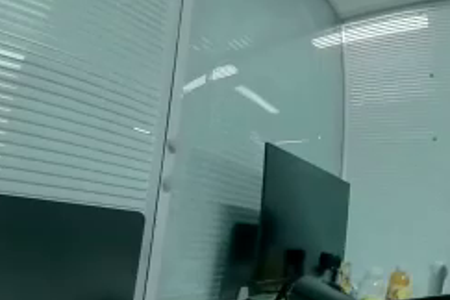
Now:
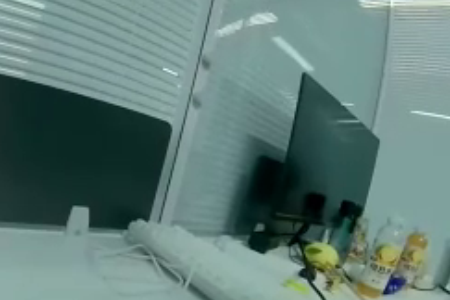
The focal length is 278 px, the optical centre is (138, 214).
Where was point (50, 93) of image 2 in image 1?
[24, 199]
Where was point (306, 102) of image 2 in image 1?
[273, 166]
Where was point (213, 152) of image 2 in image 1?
[189, 224]
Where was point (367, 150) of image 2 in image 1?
[339, 198]
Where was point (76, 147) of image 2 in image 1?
[54, 246]
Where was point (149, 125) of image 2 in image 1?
[122, 213]
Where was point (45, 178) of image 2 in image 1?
[26, 280]
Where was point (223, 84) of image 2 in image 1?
[191, 153]
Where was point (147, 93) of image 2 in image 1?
[118, 181]
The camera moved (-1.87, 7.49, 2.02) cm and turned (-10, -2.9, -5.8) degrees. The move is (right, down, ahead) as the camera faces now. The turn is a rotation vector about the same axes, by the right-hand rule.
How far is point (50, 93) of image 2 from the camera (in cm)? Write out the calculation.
Same point in image 1: (24, 199)
Lens distortion: too large to triangulate
Estimated depth: about 41.6 cm
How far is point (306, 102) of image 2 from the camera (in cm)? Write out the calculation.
Same point in image 1: (273, 166)
Lens distortion: too large to triangulate
Estimated depth: about 57.8 cm
